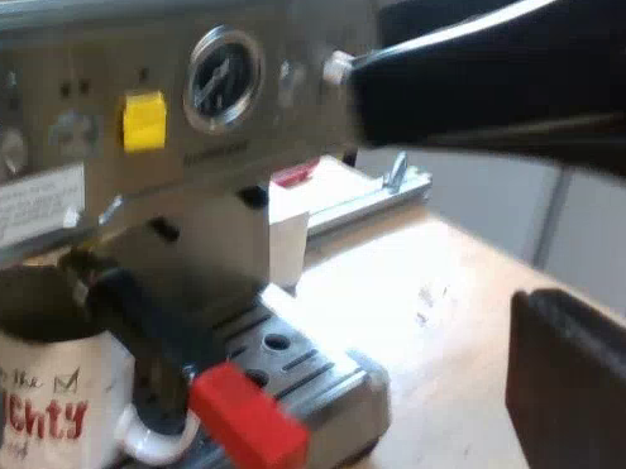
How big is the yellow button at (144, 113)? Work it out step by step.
True span ≈ 2.3 cm
Opposite edges: (144, 92), (144, 151)
Span in the image = 151 − 92 = 59 px
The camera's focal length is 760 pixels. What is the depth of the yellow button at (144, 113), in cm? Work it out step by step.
Distance = focal length × true span ÷ span in the image = 760 × 2.3 ÷ 59 = 29.6 cm
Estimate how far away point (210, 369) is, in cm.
29.6
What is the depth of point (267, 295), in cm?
58.3
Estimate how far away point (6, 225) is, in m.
0.282
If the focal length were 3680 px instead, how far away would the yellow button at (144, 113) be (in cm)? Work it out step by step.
Distance = focal length × true span ÷ span in the image = 3680 × 2.3 ÷ 59 = 143.5 cm
